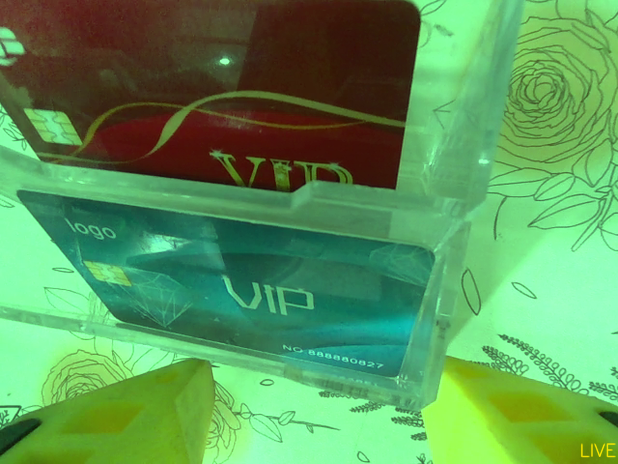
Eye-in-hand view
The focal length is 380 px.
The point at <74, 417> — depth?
2.5 in.

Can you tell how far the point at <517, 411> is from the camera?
2.8 in.

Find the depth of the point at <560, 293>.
4.0 in.

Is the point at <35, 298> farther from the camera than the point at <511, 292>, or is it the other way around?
The point at <35, 298>.

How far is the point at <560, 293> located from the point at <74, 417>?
4.5 in.

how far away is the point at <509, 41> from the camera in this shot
4.0 in.

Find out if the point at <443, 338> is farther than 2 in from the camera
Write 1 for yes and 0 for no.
1

